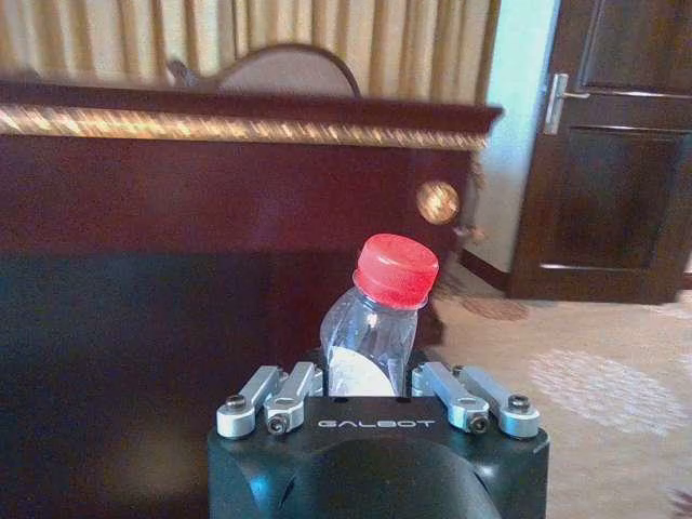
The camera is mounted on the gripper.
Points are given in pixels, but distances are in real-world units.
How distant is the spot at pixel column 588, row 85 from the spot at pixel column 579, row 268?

0.77 meters

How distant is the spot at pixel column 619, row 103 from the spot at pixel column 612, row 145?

0.16 meters

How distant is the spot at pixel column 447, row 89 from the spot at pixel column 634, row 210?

1.01 meters

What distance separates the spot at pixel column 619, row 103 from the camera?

1.66 meters

